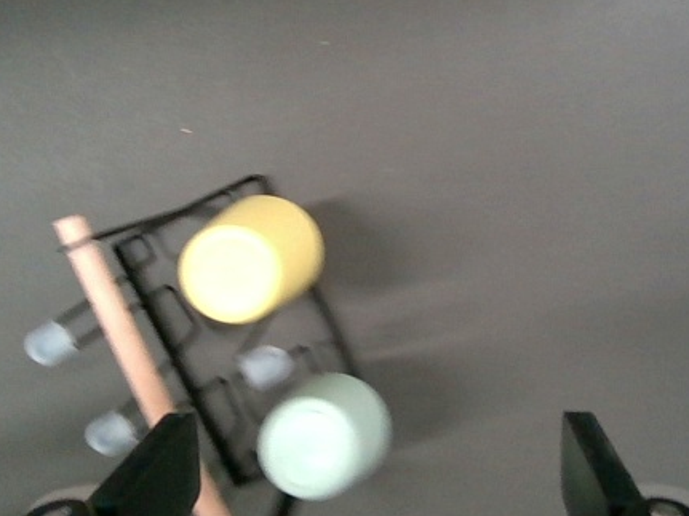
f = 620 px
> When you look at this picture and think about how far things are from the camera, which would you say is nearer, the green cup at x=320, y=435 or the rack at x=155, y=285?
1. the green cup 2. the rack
1
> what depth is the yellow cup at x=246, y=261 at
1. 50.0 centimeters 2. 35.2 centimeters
2
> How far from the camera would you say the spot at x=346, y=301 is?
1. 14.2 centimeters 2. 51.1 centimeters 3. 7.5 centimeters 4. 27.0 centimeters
2
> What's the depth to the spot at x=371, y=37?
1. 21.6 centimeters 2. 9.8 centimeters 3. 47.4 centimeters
3
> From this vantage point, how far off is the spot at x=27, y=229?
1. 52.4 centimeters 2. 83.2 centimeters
1
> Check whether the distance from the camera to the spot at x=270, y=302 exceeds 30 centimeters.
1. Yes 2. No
1
